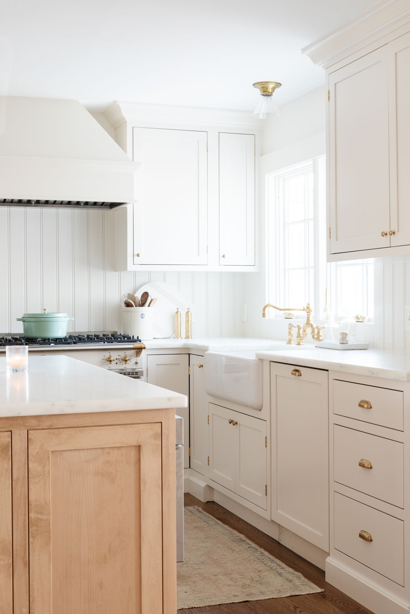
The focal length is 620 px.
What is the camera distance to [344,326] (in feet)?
10.9

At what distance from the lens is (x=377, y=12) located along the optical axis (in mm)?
2672

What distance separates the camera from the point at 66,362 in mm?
2553

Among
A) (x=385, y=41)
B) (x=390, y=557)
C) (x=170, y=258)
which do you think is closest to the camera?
(x=390, y=557)

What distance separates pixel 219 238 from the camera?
4.39 metres

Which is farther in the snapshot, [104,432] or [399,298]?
[399,298]

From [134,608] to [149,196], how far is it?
118 inches

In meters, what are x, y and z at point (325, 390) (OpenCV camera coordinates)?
(0.51, 0.36, 2.66)

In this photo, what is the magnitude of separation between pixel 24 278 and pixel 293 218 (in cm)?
189

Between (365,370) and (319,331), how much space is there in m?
1.24

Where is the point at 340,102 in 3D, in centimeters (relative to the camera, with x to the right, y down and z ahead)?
(65, -99, 302)

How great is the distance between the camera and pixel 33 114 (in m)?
3.86

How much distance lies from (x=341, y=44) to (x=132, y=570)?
2.49 m

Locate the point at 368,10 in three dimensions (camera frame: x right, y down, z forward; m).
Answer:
(0.70, -1.28, 2.69)

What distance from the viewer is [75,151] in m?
3.88

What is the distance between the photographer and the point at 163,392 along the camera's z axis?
171cm

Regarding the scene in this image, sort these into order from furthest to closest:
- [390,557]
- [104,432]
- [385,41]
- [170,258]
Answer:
[170,258], [385,41], [390,557], [104,432]

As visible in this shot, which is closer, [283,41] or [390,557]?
[390,557]

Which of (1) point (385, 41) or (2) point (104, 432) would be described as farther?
(1) point (385, 41)

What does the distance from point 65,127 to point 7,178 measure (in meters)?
0.50

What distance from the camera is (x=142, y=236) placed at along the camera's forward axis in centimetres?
419

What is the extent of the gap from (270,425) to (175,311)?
169 centimetres

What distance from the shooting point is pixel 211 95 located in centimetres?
398
